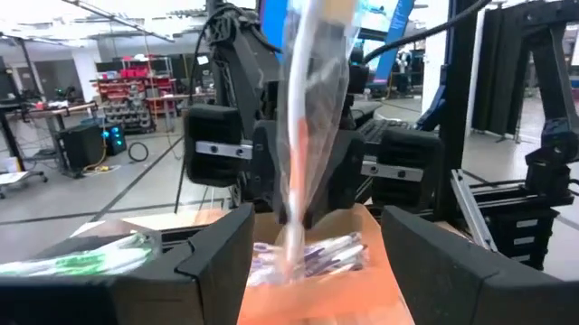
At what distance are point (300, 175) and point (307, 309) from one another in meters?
0.300

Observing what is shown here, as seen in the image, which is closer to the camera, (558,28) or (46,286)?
(46,286)

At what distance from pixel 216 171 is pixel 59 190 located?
154.26 inches

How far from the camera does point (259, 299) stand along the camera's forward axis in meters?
0.351

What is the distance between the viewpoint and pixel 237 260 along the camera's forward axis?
0.275 ft

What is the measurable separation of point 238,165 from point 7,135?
4.581 m

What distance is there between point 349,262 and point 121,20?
5501 mm

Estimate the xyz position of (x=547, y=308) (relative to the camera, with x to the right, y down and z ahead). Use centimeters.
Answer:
(4.0, 2.2, 4.5)

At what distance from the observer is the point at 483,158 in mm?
3307

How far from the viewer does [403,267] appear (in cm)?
9.0

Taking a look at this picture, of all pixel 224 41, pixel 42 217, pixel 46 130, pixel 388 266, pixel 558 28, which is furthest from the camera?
pixel 46 130

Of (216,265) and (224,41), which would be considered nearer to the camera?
(216,265)

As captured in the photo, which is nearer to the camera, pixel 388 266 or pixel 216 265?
pixel 216 265

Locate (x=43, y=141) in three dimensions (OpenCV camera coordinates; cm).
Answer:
(-336.7, -32.5, 392.9)

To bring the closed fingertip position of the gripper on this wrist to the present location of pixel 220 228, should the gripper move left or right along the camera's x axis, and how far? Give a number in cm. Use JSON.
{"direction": "left", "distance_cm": 3.1}

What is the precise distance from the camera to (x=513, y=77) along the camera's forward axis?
3.476 metres

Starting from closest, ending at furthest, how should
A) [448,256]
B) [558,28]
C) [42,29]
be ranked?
[448,256]
[558,28]
[42,29]

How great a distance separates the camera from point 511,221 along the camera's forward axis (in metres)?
0.575

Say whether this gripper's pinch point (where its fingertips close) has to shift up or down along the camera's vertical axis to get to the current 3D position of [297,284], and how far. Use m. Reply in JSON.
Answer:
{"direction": "down", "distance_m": 0.125}

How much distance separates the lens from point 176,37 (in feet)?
15.980

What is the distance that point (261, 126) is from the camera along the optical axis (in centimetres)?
19.7

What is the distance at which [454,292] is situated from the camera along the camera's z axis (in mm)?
67

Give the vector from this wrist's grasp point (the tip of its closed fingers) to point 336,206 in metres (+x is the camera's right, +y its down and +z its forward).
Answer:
(0.022, 0.011, 0.103)

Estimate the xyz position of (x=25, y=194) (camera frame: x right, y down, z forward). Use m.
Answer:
(-2.904, 0.321, 3.160)

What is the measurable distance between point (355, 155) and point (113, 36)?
222.07 inches

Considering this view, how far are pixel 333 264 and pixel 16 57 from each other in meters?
5.743

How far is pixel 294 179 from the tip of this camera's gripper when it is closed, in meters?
0.024
